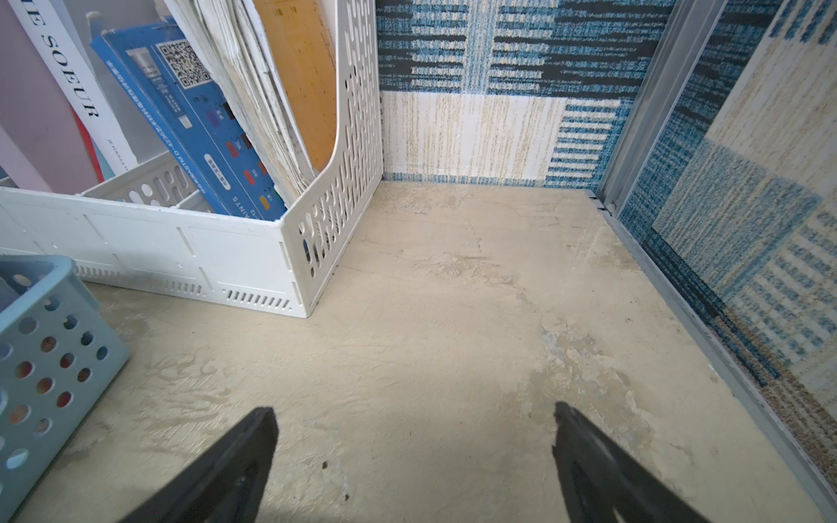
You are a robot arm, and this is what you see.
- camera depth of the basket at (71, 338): 17.9 cm
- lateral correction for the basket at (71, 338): Left
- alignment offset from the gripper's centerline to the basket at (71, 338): Left: 21.1 cm, down: 3.3 cm
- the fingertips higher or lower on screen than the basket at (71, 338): Lower
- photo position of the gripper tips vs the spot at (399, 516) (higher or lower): Higher
